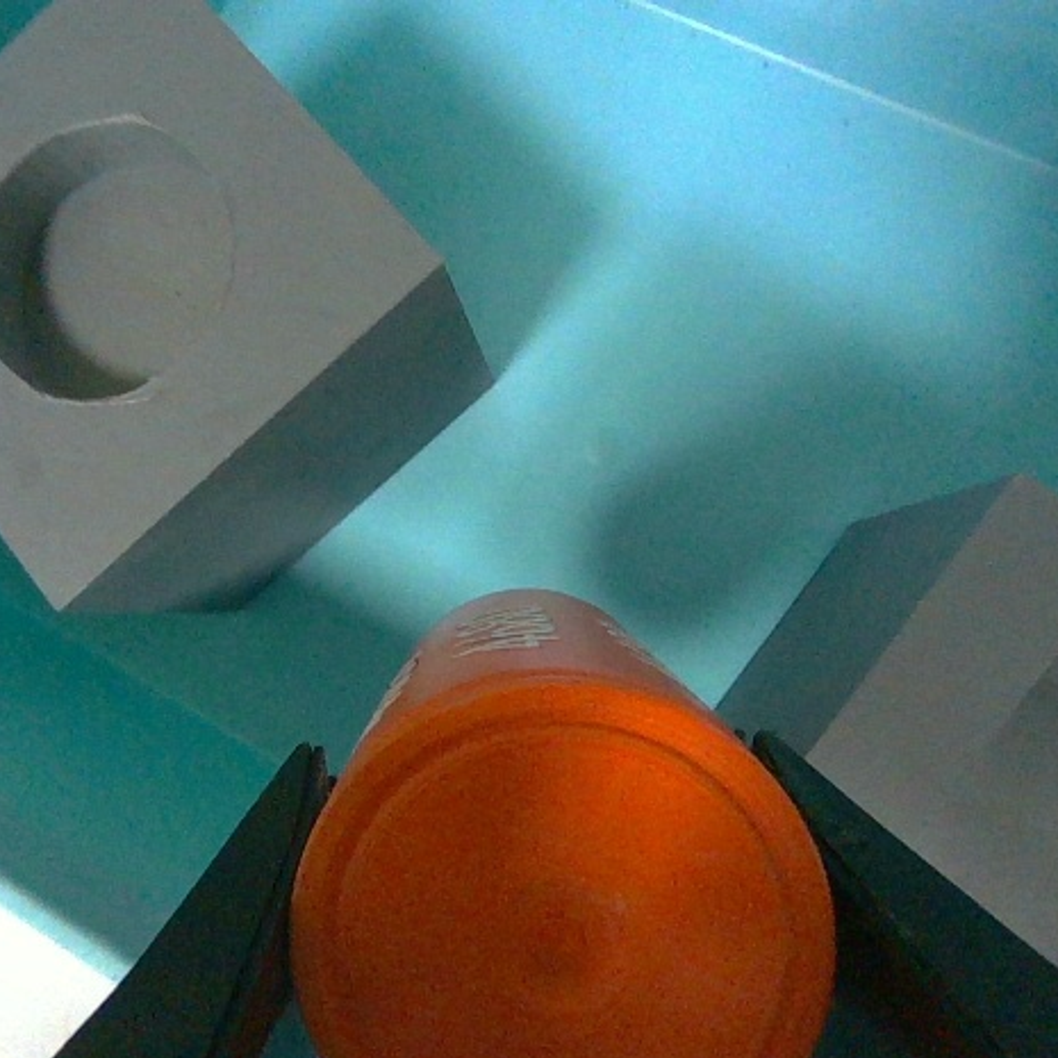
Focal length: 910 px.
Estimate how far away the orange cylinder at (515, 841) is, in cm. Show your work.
Real size ≈ 4.1 cm
Opposite edges: (310, 841), (811, 841)
Size in pixels = 811 - 310 = 501 px
Depth = focal length × real size / size in pixels = 910 × 4.1 / 501 = 7.4 cm
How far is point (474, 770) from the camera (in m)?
0.074
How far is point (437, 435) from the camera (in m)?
0.233
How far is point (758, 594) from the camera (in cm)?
21.8
